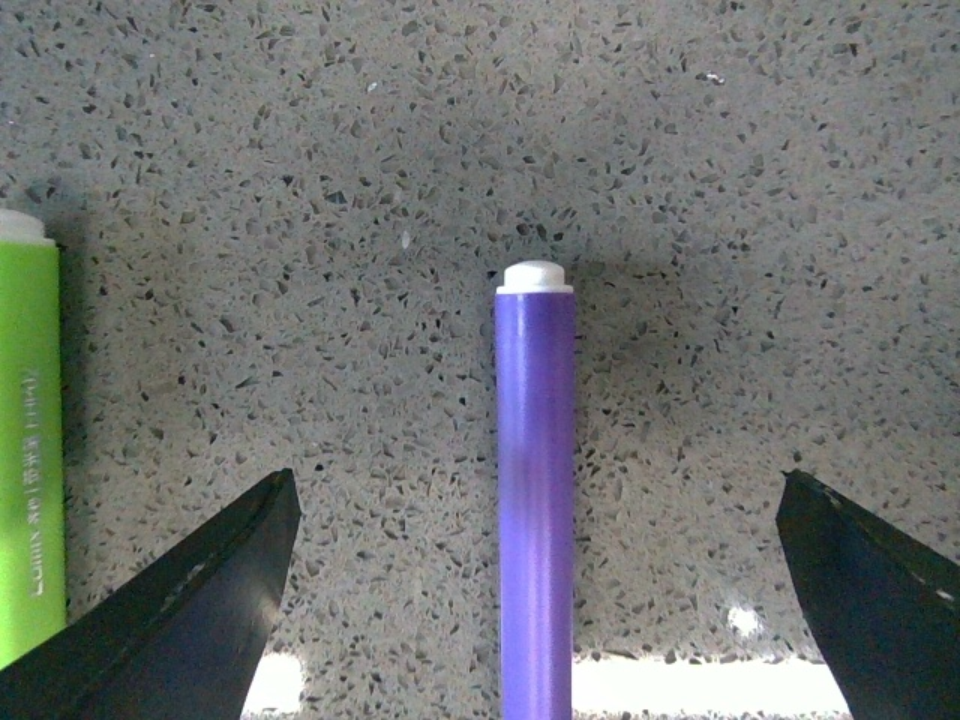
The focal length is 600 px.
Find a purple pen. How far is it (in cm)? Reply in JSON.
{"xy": [534, 300], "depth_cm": 11.3}
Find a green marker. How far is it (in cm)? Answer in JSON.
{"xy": [32, 461], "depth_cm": 11.8}
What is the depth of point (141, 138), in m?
0.122
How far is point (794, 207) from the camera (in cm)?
12.6
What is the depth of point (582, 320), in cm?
12.7
